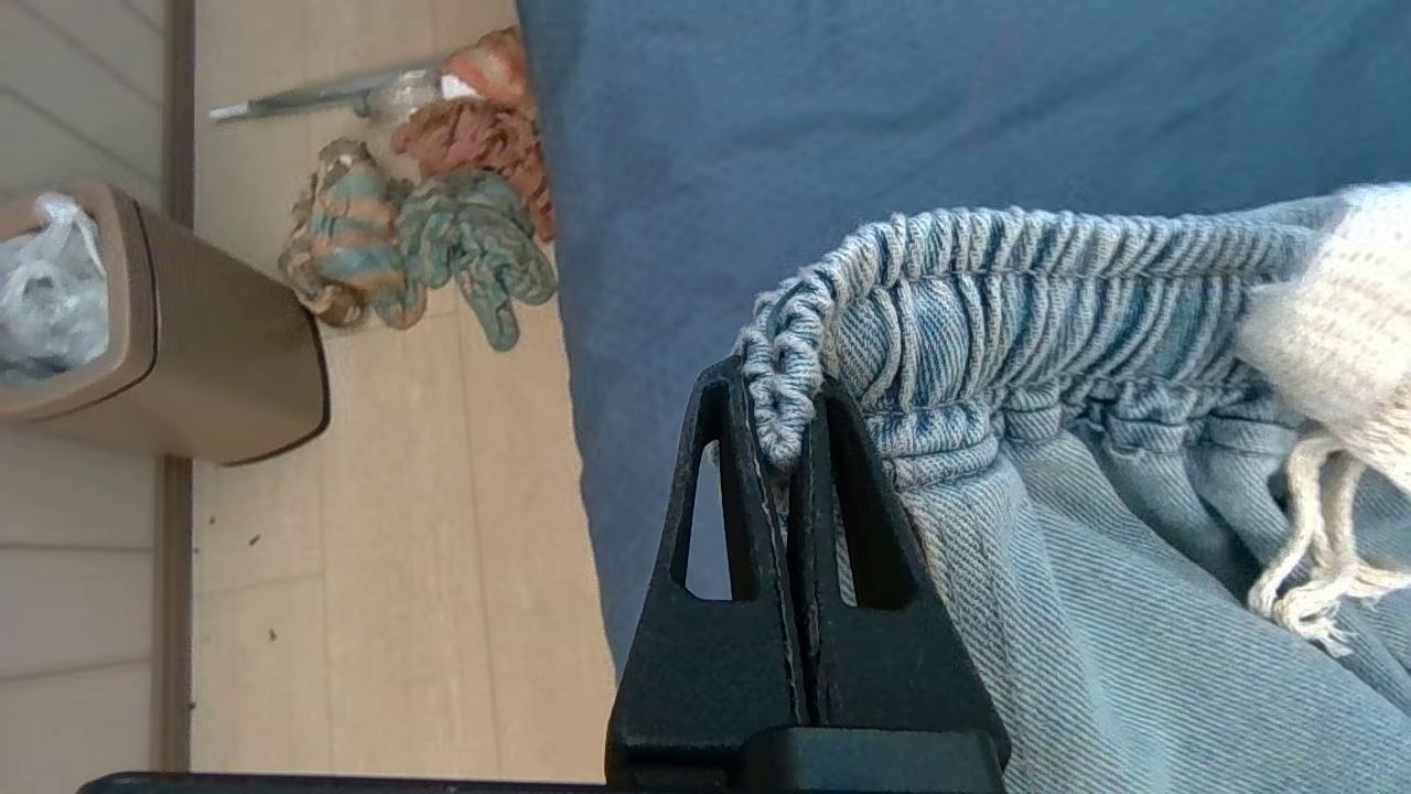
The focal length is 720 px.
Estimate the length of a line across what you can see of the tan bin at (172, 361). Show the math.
Real size ≈ 23.2 cm
Endpoints: (152, 452), (200, 239)
Size in the image = √((200 - 152)² + (452 - 239)²) = 218 px
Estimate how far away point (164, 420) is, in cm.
70.1
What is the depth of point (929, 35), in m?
0.291
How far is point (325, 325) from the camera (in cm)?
90.2
